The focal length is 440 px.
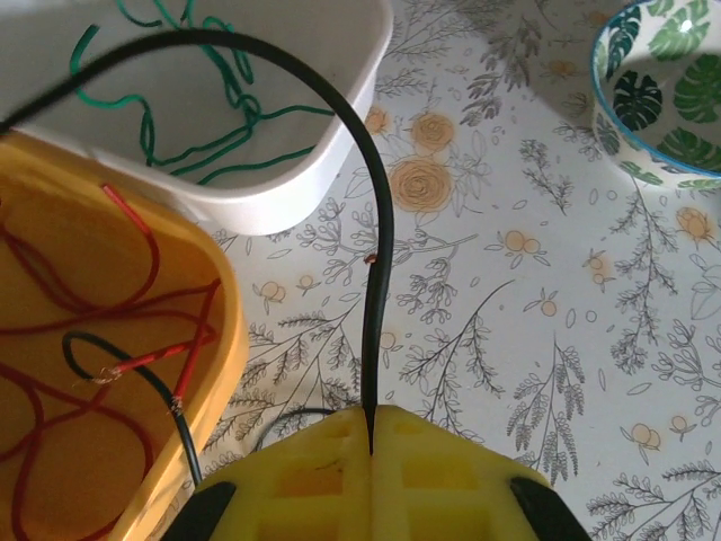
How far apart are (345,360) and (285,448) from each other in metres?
0.153

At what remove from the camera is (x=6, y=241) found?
0.809 ft

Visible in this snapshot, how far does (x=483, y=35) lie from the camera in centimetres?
30.8

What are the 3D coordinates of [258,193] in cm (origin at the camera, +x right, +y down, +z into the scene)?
(-4.5, -3.3, 18.8)

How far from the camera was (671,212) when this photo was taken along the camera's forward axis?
256mm

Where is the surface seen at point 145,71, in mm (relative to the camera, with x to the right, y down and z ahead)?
(-148, -135, 295)

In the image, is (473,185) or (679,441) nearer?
(679,441)

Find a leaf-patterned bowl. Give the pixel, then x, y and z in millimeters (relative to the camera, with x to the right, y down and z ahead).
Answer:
(665, 103), at (187, -104, 270)

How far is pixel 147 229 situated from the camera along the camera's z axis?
19.7 cm

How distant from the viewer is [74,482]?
8.00 inches

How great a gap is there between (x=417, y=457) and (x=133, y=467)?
18.9 centimetres

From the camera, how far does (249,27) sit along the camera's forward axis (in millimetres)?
304

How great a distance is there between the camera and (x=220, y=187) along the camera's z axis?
0.850ft

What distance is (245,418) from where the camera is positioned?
0.217 m

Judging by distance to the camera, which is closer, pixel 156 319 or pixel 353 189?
pixel 156 319

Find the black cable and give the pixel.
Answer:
(384, 225)

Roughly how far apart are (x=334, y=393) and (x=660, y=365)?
0.169 metres

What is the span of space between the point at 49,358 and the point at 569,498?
26.6 centimetres

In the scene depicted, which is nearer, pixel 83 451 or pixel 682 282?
pixel 83 451
